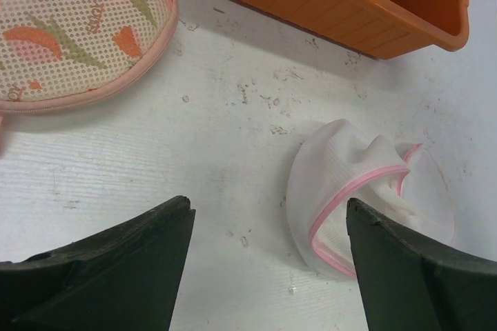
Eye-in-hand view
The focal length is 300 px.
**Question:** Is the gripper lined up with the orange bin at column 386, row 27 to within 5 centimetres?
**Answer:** No.

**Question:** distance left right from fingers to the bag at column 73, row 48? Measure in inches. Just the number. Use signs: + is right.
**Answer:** -5.2

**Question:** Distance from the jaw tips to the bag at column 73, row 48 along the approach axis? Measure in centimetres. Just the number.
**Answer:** 10.3

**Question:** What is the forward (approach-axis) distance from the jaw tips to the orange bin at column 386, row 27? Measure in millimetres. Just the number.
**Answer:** 256

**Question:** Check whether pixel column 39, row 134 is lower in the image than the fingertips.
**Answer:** No.

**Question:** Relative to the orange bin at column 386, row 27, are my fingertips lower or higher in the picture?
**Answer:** Lower.

